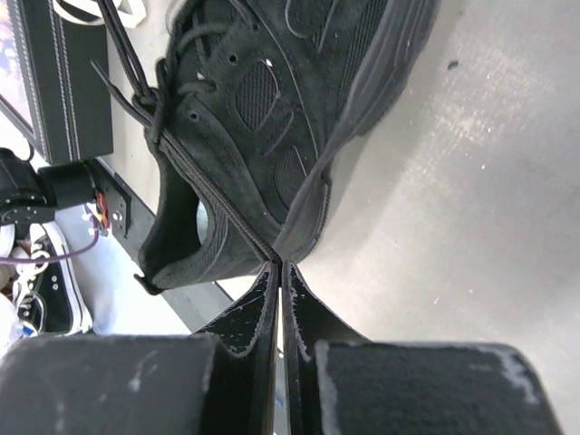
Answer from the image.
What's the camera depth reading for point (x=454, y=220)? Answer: about 7.8 inches
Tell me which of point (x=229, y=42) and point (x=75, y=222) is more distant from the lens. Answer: point (x=75, y=222)
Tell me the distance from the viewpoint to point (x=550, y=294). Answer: about 7.0 inches
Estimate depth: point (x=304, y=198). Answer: about 8.5 inches
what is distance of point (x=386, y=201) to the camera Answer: about 8.8 inches
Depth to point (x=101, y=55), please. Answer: about 15.3 inches
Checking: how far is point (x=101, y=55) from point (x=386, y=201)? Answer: about 14.1 inches
